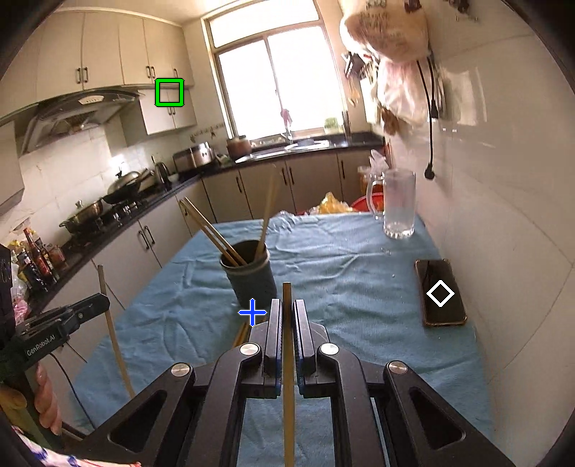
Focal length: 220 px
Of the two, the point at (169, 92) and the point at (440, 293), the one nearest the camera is the point at (440, 293).
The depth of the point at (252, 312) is 37.6 cm.
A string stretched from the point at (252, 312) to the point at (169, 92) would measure 213.3 cm.
